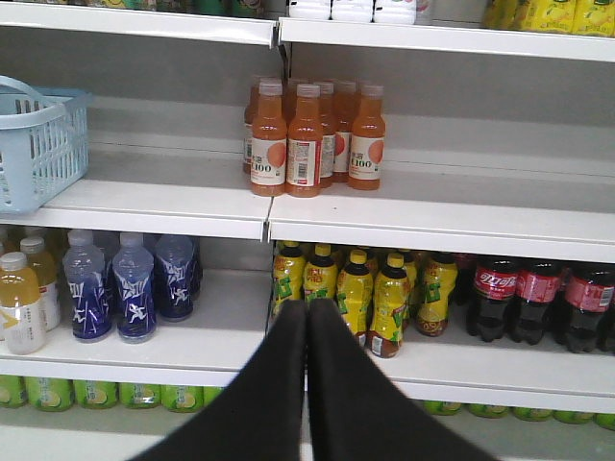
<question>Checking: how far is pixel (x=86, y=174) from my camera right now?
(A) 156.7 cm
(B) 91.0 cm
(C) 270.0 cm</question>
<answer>(B) 91.0 cm</answer>
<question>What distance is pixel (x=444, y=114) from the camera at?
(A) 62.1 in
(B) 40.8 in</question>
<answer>(B) 40.8 in</answer>
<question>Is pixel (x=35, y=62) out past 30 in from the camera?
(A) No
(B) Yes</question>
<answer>(B) Yes</answer>
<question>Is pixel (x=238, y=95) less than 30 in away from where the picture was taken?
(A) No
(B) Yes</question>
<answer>(A) No</answer>
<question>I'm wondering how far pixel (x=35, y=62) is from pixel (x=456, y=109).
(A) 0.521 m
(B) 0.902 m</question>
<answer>(B) 0.902 m</answer>
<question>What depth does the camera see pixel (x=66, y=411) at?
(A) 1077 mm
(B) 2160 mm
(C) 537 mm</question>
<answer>(A) 1077 mm</answer>
